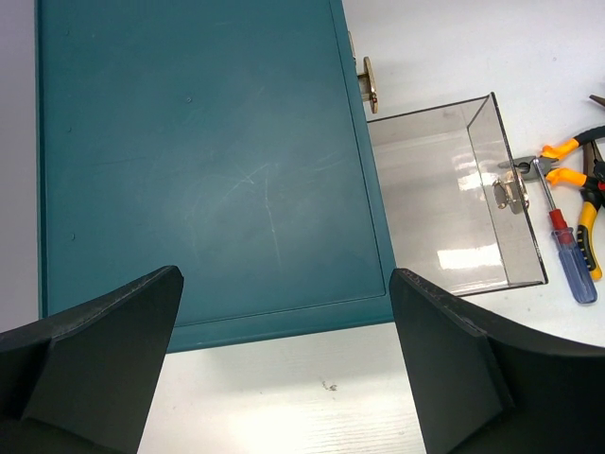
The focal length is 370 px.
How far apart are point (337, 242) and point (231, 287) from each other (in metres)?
0.07

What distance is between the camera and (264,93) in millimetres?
244

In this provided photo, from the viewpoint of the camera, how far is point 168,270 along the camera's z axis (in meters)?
0.14

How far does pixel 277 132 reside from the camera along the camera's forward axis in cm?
23.7

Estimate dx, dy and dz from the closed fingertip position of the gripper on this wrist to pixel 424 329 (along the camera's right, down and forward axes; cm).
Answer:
(4.3, 1.2, -3.9)

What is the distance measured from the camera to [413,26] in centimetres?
47.8

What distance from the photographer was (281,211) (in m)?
0.23

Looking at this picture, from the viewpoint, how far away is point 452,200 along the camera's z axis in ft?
1.42

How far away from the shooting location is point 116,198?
0.25 m

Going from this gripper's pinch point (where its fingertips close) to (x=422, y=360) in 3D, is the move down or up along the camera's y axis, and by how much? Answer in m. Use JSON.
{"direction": "down", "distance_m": 0.023}

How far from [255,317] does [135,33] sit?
22.5cm

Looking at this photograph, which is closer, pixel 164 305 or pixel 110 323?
pixel 110 323

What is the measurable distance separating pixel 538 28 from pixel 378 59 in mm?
195

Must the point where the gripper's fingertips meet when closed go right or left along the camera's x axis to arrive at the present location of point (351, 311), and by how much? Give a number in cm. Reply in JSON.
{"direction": "right", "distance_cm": 3.5}

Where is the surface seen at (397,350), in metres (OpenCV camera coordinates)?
(0.112, 0.133, 0.416)

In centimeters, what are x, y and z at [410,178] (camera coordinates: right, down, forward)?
(13.5, -6.6, 44.6)

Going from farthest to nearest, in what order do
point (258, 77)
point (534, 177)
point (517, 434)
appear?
point (534, 177) → point (258, 77) → point (517, 434)

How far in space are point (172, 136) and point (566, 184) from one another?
42.0 centimetres

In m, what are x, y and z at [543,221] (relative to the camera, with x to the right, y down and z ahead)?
(0.275, -0.012, 0.411)

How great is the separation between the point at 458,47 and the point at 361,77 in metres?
0.28

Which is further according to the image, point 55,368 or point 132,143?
point 132,143

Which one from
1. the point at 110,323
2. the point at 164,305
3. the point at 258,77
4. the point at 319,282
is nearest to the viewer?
the point at 110,323

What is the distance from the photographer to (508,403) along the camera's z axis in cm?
6.7

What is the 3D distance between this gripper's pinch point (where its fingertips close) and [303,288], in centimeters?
7.0

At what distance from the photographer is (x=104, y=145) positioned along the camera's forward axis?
25.7 cm

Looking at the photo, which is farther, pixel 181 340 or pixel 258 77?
pixel 258 77

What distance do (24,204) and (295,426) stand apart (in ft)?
1.40
